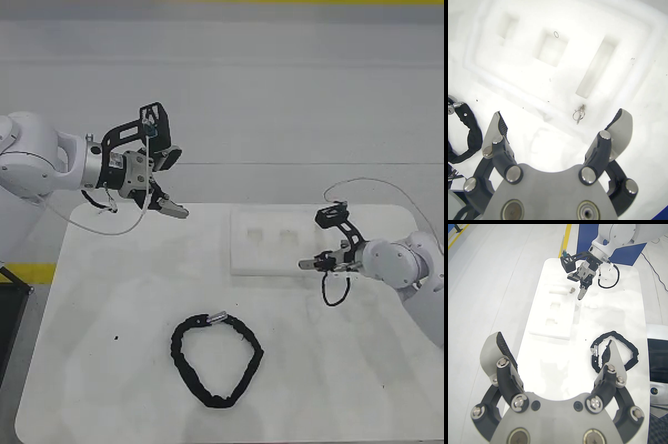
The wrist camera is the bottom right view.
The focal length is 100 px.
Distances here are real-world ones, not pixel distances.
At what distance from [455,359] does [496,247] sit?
1.910 metres

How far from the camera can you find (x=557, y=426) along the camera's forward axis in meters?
0.047

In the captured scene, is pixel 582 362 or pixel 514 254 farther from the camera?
pixel 514 254

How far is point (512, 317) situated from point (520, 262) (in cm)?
93.5

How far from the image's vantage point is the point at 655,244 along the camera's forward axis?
1.549 m

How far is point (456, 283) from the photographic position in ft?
4.789

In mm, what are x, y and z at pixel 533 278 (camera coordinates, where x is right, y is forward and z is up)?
(-349, 1390, 775)

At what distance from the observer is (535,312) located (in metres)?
0.493

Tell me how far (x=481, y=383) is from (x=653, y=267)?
277.8 centimetres

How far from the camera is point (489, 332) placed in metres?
1.176

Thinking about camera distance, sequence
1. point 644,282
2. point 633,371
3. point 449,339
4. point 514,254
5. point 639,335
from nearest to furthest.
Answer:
point 633,371, point 639,335, point 449,339, point 644,282, point 514,254

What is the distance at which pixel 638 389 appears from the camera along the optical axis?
394 millimetres

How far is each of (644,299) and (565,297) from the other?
1.336m

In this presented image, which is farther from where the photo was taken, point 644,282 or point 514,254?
point 514,254

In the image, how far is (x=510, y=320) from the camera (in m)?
1.209

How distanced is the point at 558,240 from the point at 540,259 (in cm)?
52.2

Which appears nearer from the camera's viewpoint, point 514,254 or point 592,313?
point 592,313

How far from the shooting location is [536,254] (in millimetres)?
1534

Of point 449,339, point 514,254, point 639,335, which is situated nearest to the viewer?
point 639,335

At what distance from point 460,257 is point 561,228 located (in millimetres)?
1913

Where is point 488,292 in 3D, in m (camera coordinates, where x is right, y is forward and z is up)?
(-0.968, 1.357, 0.581)

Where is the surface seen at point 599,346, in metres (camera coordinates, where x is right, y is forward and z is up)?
(0.195, 0.459, -0.058)

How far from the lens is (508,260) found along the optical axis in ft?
5.003
